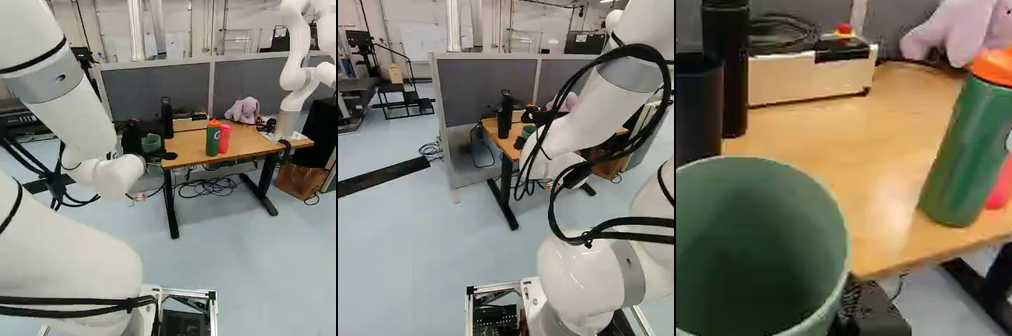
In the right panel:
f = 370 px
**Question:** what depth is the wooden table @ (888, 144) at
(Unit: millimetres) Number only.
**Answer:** 697

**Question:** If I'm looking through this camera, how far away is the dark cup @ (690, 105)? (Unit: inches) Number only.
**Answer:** 17.0

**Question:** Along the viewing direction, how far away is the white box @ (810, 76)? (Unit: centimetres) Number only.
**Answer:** 77.0

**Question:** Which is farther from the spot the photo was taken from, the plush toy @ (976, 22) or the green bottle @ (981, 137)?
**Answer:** plush toy

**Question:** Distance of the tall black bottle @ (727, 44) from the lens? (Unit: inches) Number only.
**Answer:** 21.6

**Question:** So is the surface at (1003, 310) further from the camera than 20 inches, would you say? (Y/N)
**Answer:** Y

